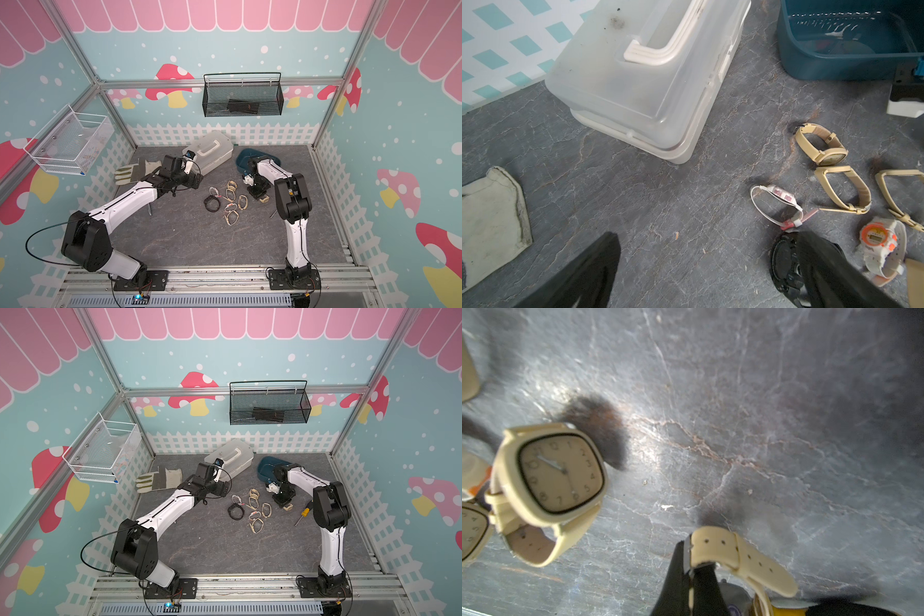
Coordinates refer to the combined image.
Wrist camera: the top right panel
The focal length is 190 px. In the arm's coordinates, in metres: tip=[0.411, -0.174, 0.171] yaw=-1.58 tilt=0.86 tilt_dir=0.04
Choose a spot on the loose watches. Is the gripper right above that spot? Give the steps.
Loose watches: pixel (877, 237)
Spot straight below the gripper: (713, 230)
Offset right in the image ≈ 0.188 m
Offset up in the image ≈ -0.007 m
Image right, in the arm's axes = (cos(yaw), sin(yaw)) = (cos(-1.58), sin(-1.58)) = (-0.009, -1.000)
Image up, in the arm's axes = (-sin(yaw), cos(yaw)) = (1.000, -0.009)
Move = offset right · image right + offset up · image up = 0.188 · (-0.009, -1.000) + (-0.007) · (1.000, -0.009) = (-0.009, -0.188) m
Goal = tip + move = (0.411, -0.174) + (-0.009, -0.188) = (0.402, -0.362) m
Length of the move = √((-0.009)² + (-0.188)²) = 0.188 m
Lined up (within 0.02 m)? 0.188 ≥ 0.02, so no
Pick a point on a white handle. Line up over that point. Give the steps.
White handle: pixel (662, 54)
Spot straight below the gripper: (713, 230)
Offset right in the image ≈ -0.041 m
Offset up in the image ≈ 0.150 m
Image right, in the arm's axes = (cos(yaw), sin(yaw)) = (cos(-1.58), sin(-1.58)) = (-0.009, -1.000)
Image up, in the arm's axes = (-sin(yaw), cos(yaw)) = (1.000, -0.009)
Move = offset right · image right + offset up · image up = -0.041 · (-0.009, -1.000) + 0.150 · (1.000, -0.009) = (0.150, 0.040) m
Goal = tip + move = (0.411, -0.174) + (0.150, 0.040) = (0.561, -0.134) m
Length of the move = √(0.150² + 0.040²) = 0.155 m
Lined up already (within 0.02 m)? 0.155 ≥ 0.02, so no
